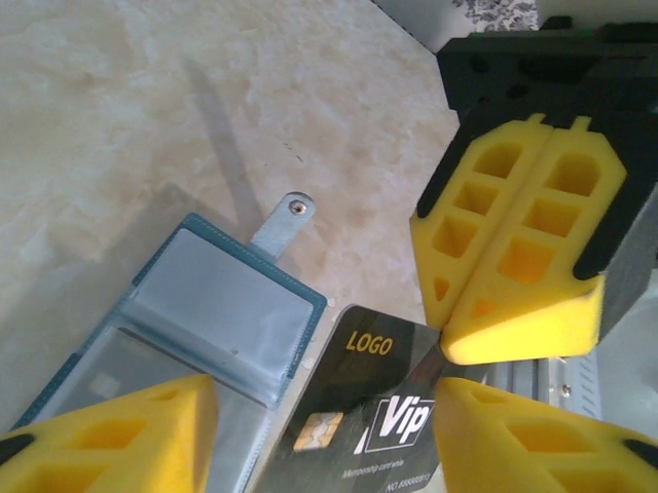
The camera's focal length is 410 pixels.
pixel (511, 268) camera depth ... 10.3 cm
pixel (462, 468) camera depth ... 7.9 cm
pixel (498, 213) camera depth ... 10.3 cm
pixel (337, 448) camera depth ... 8.7 cm
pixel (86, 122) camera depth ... 24.8 cm
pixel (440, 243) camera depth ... 11.5 cm
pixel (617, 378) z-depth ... 41.1 cm
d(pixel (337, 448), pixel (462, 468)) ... 2.6 cm
